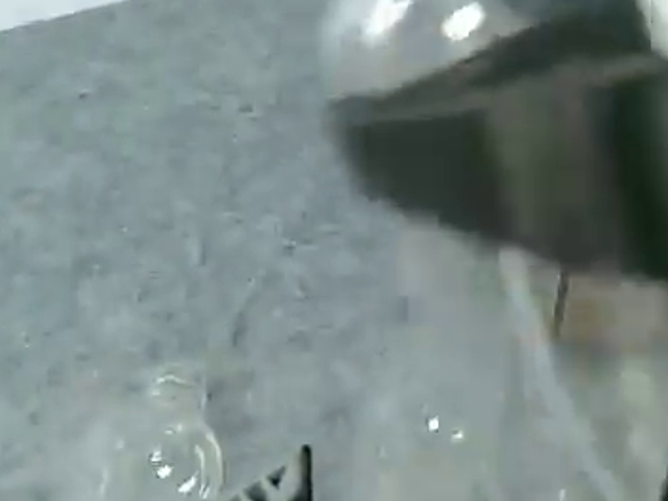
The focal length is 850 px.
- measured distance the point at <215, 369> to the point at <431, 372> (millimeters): 83
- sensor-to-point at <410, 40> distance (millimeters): 133
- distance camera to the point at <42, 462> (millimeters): 314
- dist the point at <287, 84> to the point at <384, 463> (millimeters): 232
